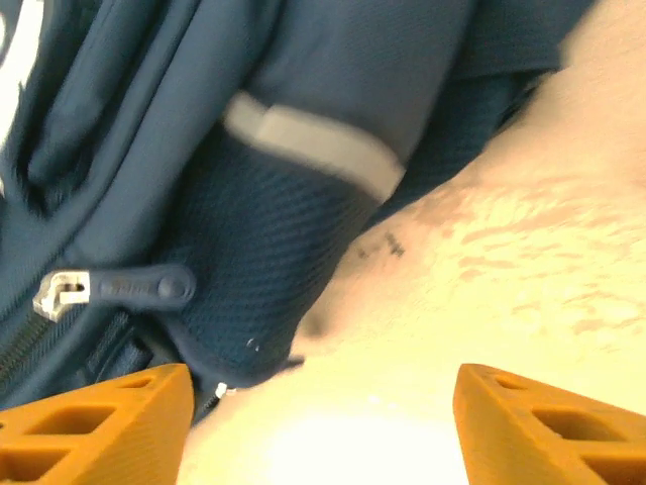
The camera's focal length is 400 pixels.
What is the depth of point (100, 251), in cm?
12.0
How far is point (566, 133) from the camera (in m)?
0.145
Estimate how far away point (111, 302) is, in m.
0.121
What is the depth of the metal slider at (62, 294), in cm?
12.1
